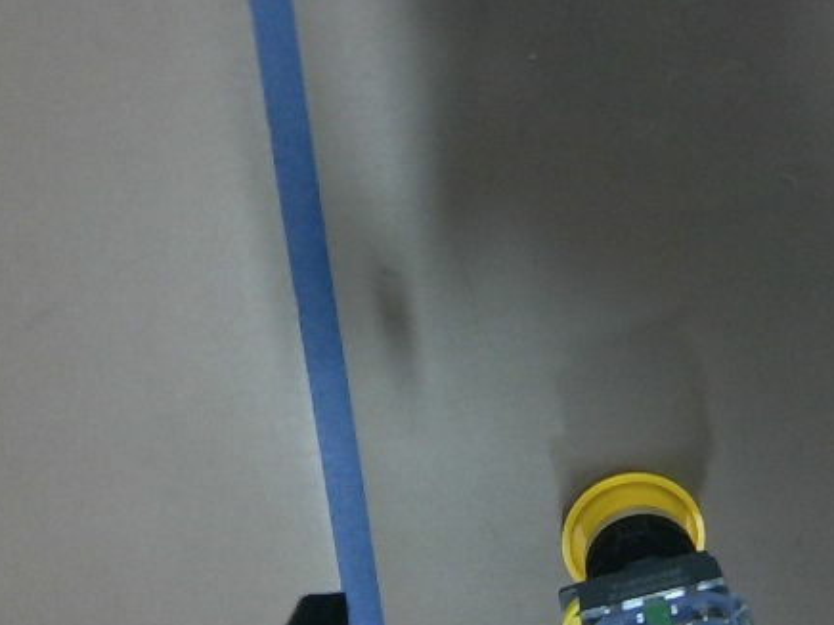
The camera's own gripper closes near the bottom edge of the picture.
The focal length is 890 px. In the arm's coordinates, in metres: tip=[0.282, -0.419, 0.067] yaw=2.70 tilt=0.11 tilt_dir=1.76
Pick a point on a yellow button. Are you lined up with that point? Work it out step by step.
Yellow button: at (653, 612)
Where the gripper would land: (574, 445)
Gap right in the picture: about 0.010 m
Gap up in the picture: about -0.013 m
Picture right, in the arm's axes = (cos(yaw), sin(yaw)) = (cos(2.70), sin(2.70)) = (-0.904, 0.427)
Picture up, in the arm's axes = (-sin(yaw), cos(yaw)) = (-0.427, -0.904)
Move = gap right * picture right + gap up * picture up = 0.010 * (-0.904, 0.427) + (-0.013) * (-0.427, -0.904) = (-0.003, 0.016) m
Target = tip + move = (0.282, -0.419) + (-0.003, 0.016) = (0.279, -0.403) m
Distance to move = sqrt((-0.003)^2 + 0.016^2) = 0.016 m
Lined up (within 0.02 m)? 0.016 < 0.02, so yes
